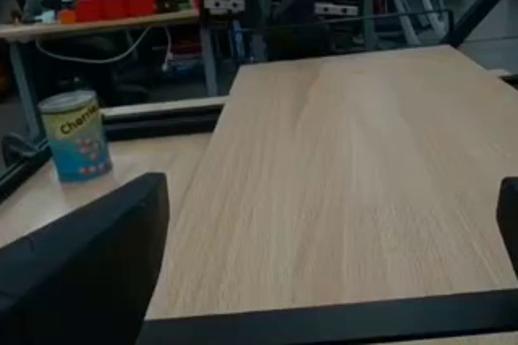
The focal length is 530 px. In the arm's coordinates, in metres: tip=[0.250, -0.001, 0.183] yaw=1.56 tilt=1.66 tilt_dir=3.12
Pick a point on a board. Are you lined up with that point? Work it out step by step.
Board: at (360, 159)
Going straight down, the gripper lands: below the image
Error right in the image ≈ 0.017 m
Error up in the image ≈ 0.152 m
Image right, in the arm's axes = (cos(yaw), sin(yaw)) = (cos(1.56), sin(1.56)) = (0.011, 1.000)
Image up, in the arm's axes = (-sin(yaw), cos(yaw)) = (-1.000, 0.011)
Move = error right × image right + error up × image up = 0.017 × (0.011, 1.000) + 0.152 × (-1.000, 0.011) = (-0.152, 0.019) m
Target = tip + move = (0.250, -0.001) + (-0.152, 0.019) = (0.098, 0.018) m
Distance to move = √((-0.152)² + 0.019²) = 0.153 m
Lined up (within 0.02 m)? 0.153 ≥ 0.02, so no
